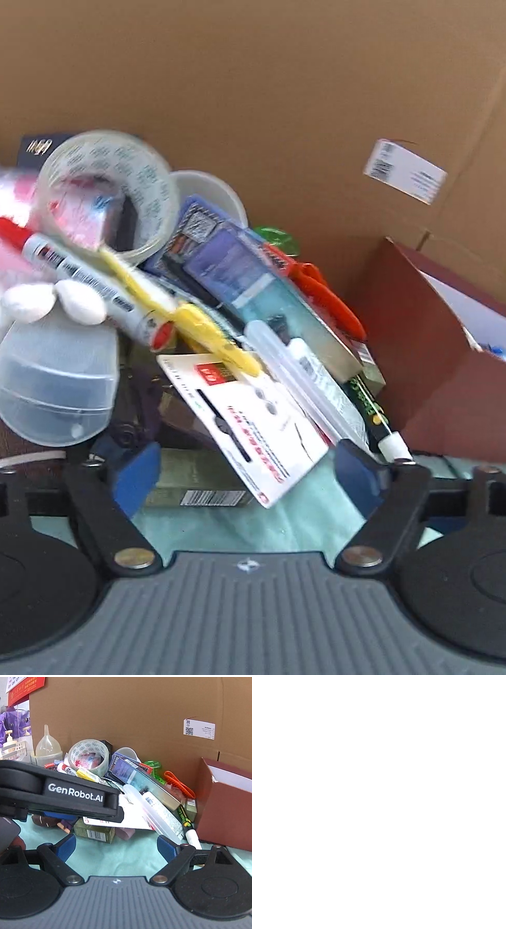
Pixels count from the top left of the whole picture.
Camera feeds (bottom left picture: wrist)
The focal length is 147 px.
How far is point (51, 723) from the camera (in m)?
0.412
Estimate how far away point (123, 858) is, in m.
0.179
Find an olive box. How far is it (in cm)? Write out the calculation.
Position in the image: (93, 832)
Edges: (73, 825), (113, 837)
Apparent size = sqrt((113 - 73)^2 + (837 - 825)^2) = 42 px
True size ≈ 6.0 cm
Distance from the camera = focal length * true size / apparent size = 147 * 6.0 / 42 = 21.0 cm
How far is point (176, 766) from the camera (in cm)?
32.3
